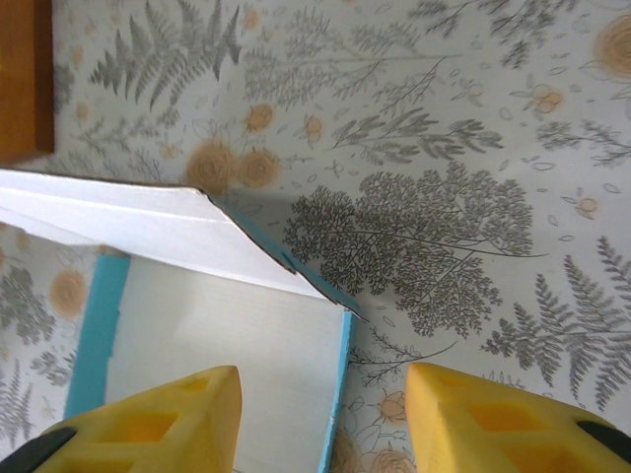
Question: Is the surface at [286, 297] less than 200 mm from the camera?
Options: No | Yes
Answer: No

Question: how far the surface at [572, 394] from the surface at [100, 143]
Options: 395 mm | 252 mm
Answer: 395 mm

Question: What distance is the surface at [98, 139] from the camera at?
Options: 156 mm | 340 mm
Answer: 340 mm

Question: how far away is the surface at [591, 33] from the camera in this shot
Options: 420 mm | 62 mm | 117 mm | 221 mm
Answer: 221 mm

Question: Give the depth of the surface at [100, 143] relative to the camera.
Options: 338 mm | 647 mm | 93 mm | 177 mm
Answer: 338 mm

